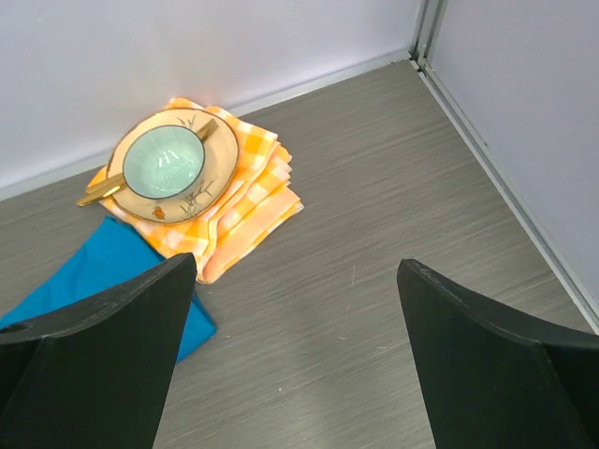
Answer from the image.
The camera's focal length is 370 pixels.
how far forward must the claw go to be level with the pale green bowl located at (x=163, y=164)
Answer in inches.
approximately 11.8 in

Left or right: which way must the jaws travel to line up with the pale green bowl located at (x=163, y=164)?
left

